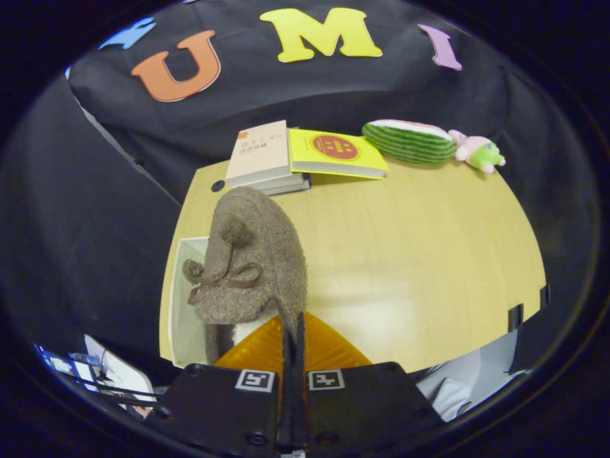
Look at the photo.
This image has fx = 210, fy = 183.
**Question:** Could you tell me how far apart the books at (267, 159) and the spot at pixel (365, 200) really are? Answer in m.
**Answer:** 0.288 m

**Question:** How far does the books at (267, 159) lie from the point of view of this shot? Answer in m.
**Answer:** 0.512 m

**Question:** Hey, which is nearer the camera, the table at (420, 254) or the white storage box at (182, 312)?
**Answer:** the white storage box

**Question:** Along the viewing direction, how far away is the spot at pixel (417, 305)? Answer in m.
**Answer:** 0.366 m

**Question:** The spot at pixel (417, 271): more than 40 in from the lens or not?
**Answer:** no

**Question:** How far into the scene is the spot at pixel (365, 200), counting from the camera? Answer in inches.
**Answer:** 21.4 in

